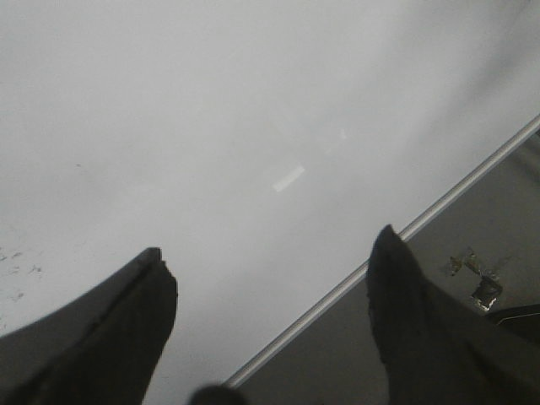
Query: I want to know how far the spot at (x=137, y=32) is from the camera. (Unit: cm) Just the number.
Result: 26
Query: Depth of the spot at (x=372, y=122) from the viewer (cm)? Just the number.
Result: 37
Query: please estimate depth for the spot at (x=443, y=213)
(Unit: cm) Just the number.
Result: 46
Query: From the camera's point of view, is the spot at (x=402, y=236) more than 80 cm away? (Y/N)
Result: N.
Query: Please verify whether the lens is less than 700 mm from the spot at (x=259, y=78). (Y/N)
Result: Y.
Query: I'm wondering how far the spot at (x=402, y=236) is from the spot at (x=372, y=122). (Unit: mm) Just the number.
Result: 148
